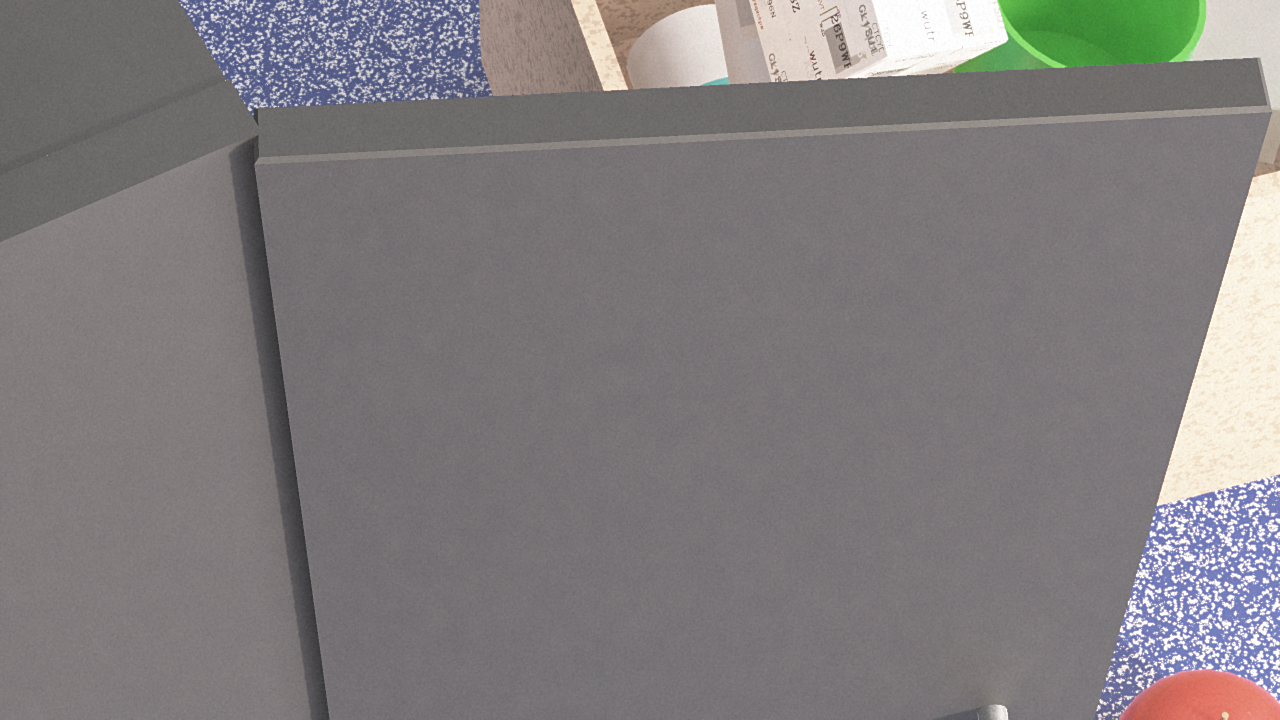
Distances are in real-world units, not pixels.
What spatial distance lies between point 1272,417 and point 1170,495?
0.058 metres

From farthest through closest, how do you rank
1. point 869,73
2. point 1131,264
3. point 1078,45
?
point 1078,45 → point 869,73 → point 1131,264

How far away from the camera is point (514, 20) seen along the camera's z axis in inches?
54.94

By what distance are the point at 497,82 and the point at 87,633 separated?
714 mm

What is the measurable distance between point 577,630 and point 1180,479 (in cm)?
58.2

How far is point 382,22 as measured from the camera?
5.005ft

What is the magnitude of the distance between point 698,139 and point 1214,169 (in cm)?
11.0

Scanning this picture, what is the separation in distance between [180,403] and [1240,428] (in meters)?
0.710

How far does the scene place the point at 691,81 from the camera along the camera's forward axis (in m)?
1.435

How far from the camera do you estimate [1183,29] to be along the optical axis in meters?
1.401

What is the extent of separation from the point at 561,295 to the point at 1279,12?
82.9 cm

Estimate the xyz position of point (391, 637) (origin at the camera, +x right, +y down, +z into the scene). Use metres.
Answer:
(-0.063, 0.070, 0.848)

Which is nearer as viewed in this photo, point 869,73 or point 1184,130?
point 1184,130

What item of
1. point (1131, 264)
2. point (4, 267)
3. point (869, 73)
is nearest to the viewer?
point (4, 267)

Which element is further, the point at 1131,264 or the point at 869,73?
the point at 869,73

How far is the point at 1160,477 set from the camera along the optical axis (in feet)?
2.655

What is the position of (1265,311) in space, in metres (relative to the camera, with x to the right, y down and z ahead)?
(0.238, -0.018, 1.285)

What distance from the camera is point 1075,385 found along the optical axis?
2.527ft

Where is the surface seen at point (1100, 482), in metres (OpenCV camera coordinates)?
(0.111, 0.029, 0.809)

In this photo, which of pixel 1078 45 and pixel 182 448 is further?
pixel 1078 45

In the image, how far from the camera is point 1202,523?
4.570 ft

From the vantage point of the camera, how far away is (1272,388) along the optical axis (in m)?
1.340

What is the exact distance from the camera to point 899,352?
0.752 metres
